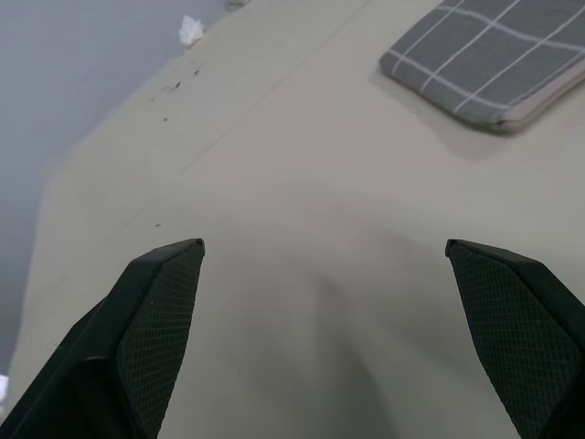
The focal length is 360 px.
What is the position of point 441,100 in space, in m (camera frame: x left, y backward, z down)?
(-0.080, -0.192, -0.065)

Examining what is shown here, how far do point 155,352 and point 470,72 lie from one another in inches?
7.74

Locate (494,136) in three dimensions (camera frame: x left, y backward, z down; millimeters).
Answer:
(-94, -167, -39)

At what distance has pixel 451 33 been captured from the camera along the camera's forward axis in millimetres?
214

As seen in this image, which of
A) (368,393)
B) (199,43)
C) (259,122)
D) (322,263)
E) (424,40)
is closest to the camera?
(368,393)

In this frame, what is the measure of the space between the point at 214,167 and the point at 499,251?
23.5 cm

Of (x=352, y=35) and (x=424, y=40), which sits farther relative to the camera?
(x=352, y=35)

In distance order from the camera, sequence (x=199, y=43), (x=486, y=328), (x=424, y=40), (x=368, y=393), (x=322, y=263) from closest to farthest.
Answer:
(x=486, y=328), (x=368, y=393), (x=322, y=263), (x=424, y=40), (x=199, y=43)

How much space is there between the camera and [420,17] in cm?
26.3

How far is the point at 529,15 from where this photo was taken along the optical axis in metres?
0.189

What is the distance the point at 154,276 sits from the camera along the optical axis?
0.229 ft

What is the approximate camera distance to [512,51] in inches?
7.08

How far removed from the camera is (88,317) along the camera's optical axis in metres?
0.062

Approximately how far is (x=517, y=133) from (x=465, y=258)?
4.01 inches

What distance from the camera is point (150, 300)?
67 mm

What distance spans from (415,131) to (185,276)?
153 millimetres

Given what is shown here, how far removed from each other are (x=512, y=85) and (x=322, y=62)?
17.4 centimetres

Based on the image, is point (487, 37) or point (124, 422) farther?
point (487, 37)

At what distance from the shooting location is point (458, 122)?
7.20 inches

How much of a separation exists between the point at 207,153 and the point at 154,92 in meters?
0.316

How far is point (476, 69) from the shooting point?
0.186 metres

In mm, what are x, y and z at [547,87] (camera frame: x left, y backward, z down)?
(-112, -157, -59)

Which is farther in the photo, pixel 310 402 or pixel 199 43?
pixel 199 43
